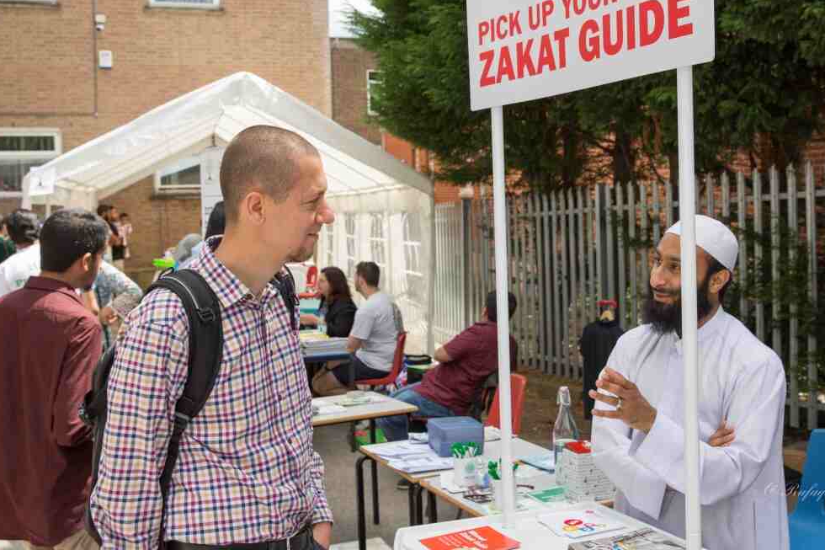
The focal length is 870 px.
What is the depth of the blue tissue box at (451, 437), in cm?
444.9
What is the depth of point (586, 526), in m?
3.035
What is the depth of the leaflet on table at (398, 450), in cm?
466.0
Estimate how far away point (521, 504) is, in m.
3.523
